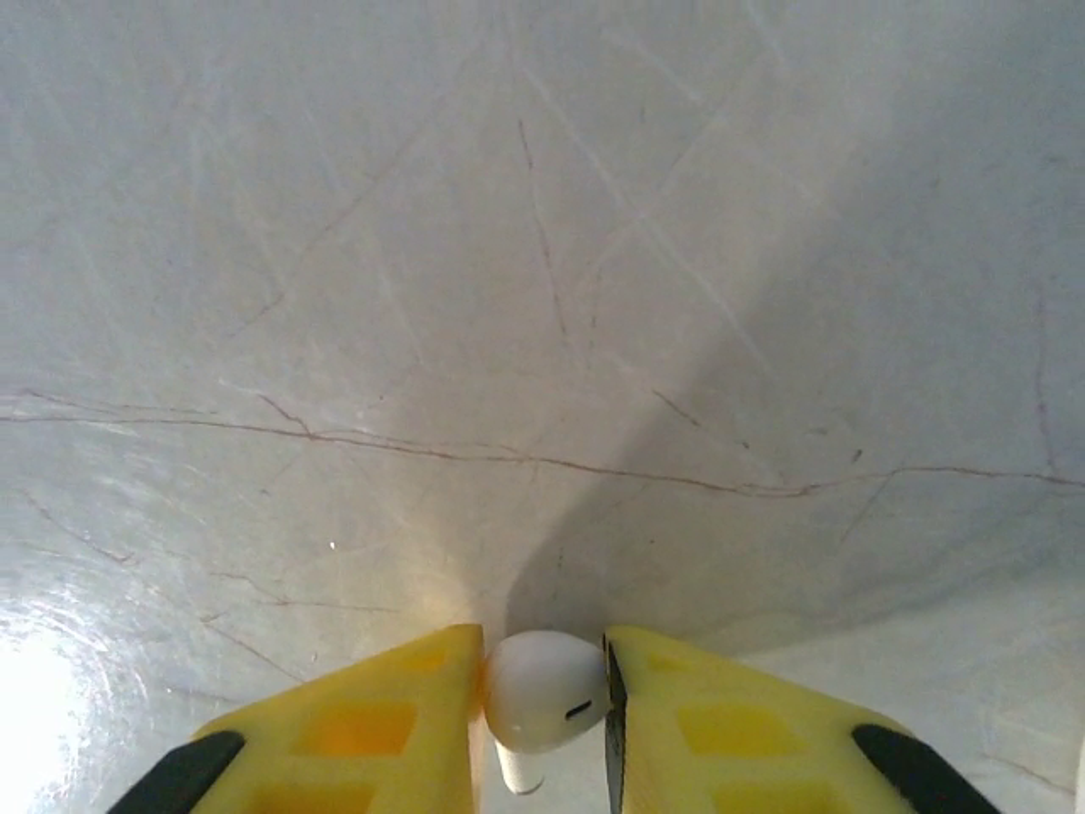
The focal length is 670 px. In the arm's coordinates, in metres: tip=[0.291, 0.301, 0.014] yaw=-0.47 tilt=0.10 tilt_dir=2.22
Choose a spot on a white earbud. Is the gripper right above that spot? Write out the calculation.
White earbud: pixel (543, 684)
Where the gripper would land: (545, 660)
Gap right in the image ≈ 0.000 m
Gap up in the image ≈ 0.004 m
Image right, in the arm's axes = (cos(yaw), sin(yaw)) = (cos(-0.47), sin(-0.47)) = (0.892, -0.453)
Image up, in the arm's axes = (-sin(yaw), cos(yaw)) = (0.453, 0.892)
Move = gap right · image right + gap up · image up = 0.000 · (0.892, -0.453) + 0.004 · (0.453, 0.892) = (0.002, 0.004) m
New position = tip + move = (0.291, 0.301) + (0.002, 0.004) = (0.293, 0.305) m
Distance to move = √(0.002² + 0.004²) = 0.004 m
Lined up (within 0.02 m)? 0.004 < 0.02, so yes
